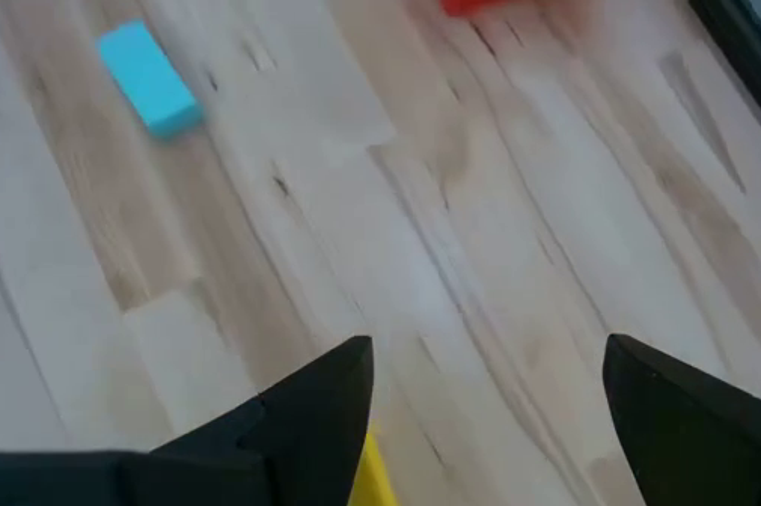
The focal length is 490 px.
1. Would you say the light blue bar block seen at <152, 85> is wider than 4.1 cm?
no
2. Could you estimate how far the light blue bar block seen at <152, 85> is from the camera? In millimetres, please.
~264 mm
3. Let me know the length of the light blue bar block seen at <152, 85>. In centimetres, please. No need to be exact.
~6 cm
